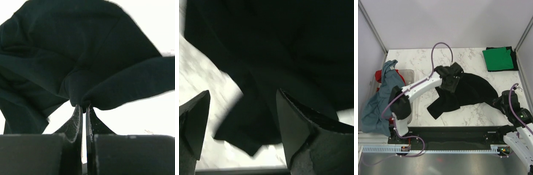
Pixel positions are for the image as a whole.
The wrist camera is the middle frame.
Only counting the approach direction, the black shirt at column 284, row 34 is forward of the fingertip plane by 104mm.
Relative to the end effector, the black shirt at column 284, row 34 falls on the right.
